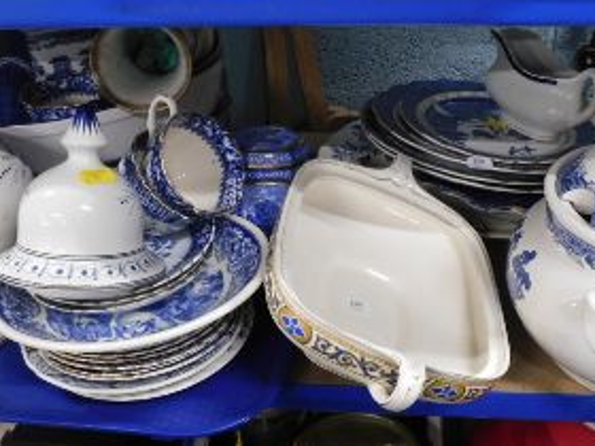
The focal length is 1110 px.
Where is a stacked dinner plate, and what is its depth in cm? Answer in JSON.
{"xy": [464, 149], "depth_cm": 101.2}
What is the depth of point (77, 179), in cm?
86.3
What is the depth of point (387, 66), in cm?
130.2
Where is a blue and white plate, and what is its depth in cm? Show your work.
Pixel: (149, 319)
Endpoints: (3, 334), (262, 270)
Size in the image = √((262 - 3)² + (334 - 270)²) = 267 px
Physical size ≈ 22.1 cm
Depth = focal length · physical size / size in the image = 1110 · 22.1 / 267 = 91.9 cm
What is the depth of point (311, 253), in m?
0.979
